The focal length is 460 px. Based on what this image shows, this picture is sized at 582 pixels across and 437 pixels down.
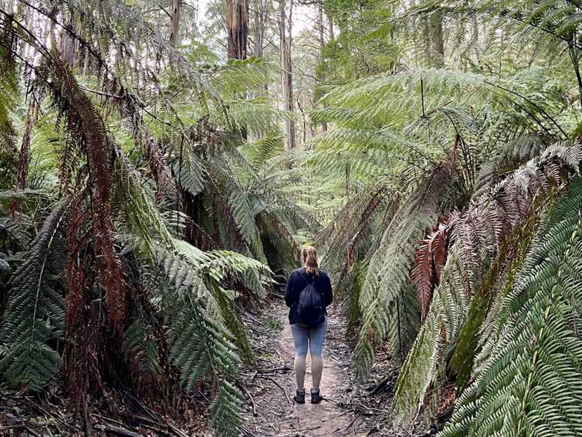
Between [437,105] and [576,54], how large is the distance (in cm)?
107

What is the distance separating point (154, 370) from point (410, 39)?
2.18 meters

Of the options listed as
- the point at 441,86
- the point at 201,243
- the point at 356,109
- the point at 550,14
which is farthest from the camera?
the point at 201,243

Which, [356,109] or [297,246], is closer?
[356,109]

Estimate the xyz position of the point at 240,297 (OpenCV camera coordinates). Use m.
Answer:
(-0.52, 0.81, 4.75)

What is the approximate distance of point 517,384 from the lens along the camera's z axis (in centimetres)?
60

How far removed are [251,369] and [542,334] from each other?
3126 mm

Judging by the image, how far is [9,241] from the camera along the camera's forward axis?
2.22 m

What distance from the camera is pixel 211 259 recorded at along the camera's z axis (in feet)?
9.15

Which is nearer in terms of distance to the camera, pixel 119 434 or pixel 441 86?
pixel 119 434

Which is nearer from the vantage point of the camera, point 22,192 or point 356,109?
point 22,192

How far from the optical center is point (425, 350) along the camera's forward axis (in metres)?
1.08

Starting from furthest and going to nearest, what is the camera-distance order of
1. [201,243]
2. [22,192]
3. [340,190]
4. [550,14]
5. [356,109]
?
[340,190]
[201,243]
[356,109]
[22,192]
[550,14]

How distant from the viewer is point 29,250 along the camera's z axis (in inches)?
82.0

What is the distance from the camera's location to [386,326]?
2615 mm

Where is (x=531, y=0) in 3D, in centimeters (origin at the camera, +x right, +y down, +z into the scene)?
(82, -75, 159)

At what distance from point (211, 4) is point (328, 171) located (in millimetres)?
16413

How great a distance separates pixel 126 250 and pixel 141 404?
0.83m

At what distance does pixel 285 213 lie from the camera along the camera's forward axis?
21.0 feet

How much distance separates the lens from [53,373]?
179cm

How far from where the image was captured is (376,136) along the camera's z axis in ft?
9.42

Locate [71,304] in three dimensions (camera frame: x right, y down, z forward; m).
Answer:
(-0.70, 0.27, 1.48)

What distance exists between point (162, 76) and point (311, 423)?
2.30 m
